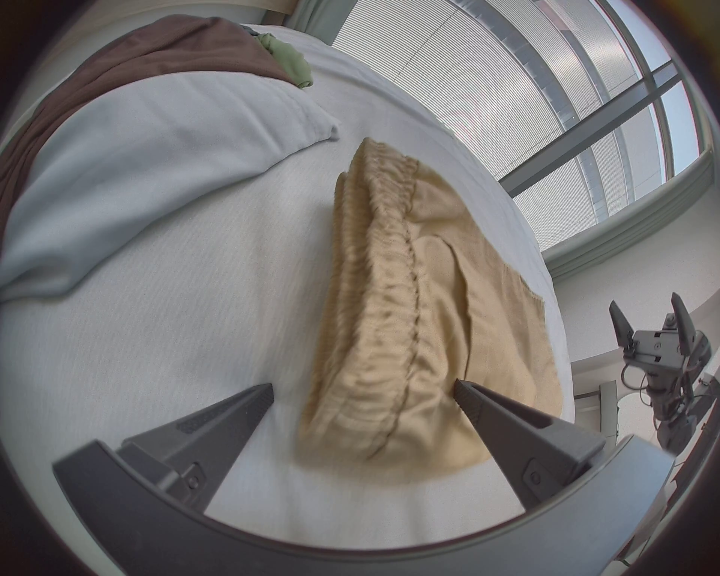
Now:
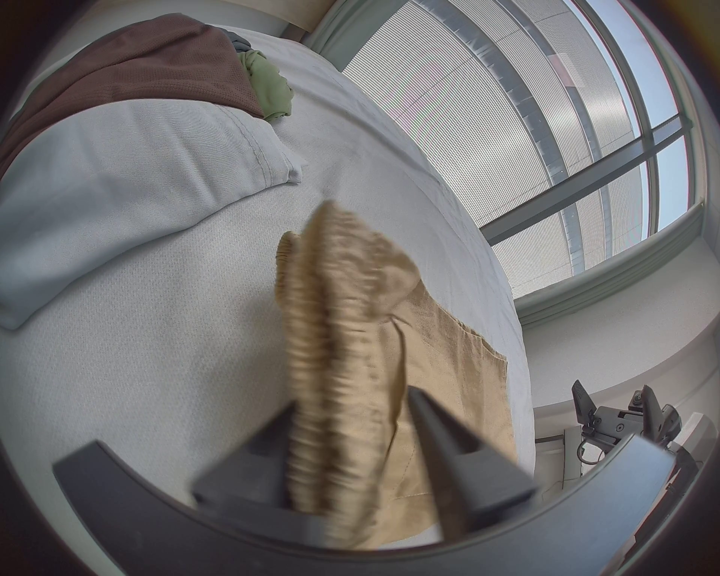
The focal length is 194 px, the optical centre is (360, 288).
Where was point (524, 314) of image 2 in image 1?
[553, 266]
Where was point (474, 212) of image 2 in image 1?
[491, 166]
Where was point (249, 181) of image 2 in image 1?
[303, 134]
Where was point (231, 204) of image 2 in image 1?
[293, 154]
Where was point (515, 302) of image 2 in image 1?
[543, 253]
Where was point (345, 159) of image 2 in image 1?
[367, 119]
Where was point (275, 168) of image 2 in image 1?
[322, 124]
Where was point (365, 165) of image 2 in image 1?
[386, 124]
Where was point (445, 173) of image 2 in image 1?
[454, 129]
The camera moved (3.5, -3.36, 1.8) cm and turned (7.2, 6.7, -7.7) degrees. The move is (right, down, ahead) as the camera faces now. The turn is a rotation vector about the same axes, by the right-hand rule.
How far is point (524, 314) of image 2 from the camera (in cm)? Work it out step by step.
Same point in image 1: (553, 266)
Lens distortion: too large to triangulate
Depth ~ 139.8 cm
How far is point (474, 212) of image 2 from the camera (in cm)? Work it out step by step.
Same point in image 1: (491, 166)
Lens distortion: too large to triangulate
Depth ~ 114.7 cm
